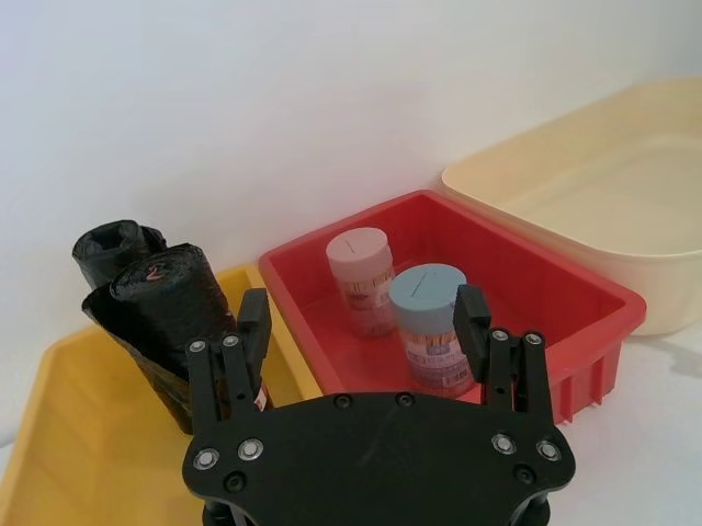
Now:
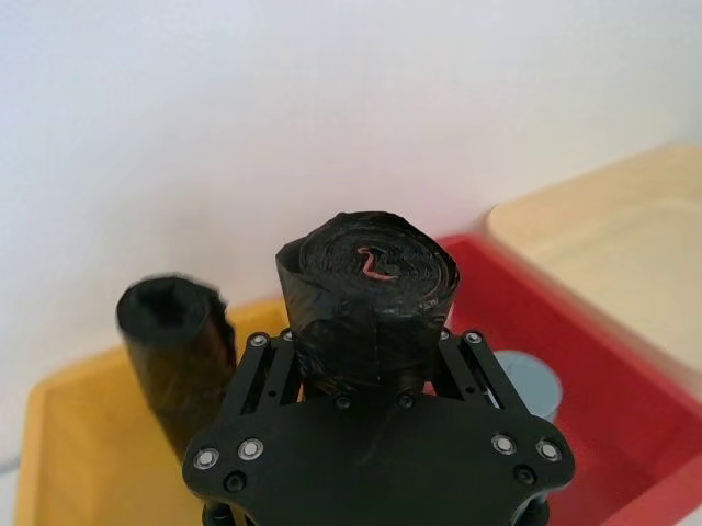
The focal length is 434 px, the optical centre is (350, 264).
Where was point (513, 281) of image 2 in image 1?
[458, 218]
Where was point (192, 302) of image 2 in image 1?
[129, 232]
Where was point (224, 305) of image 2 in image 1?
[160, 238]
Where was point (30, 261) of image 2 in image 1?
[25, 231]
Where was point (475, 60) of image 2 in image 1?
[385, 30]
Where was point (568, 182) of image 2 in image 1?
[528, 133]
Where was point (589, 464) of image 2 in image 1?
hidden
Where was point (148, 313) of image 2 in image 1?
[96, 243]
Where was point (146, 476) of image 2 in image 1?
[144, 419]
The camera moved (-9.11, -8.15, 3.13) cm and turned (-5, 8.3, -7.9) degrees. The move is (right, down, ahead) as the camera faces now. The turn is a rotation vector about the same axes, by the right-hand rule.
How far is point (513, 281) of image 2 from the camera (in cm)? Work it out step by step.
In image 1: (458, 218)
Lens distortion: small
Corrected for the turn = (458, 218) rotated by (5, -8.3, 7.9) degrees = (402, 192)
Disparity in x = 402 - 513 = -111 px
Pixels from centre = 402 - 350 = 52 px
Depth = (focal length · move right - pixels from centre · move ahead) / disparity = (434 · (-9.11) - 52 · 3.13) / (-111) = (-3953.74 - 162.76) / (-111) = -4116.5 / (-111) = 37.1 cm
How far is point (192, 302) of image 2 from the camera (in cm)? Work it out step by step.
In image 1: (129, 232)
Lens distortion: small
Corrected for the turn = (129, 232) rotated by (5, -8.3, 7.9) degrees = (49, 151)
Disparity in y = 151 - 302 = -151 px
Pixels from centre = 151 - 264 = -113 px
Depth = (focal length · move down - pixels from centre · move ahead) / disparity = (434 · (-8.15) - (-113) · 3.13) / (-151) = (-3537.1 - (-353.69)) / (-151) = -3183.41 / (-151) = 21.1 cm
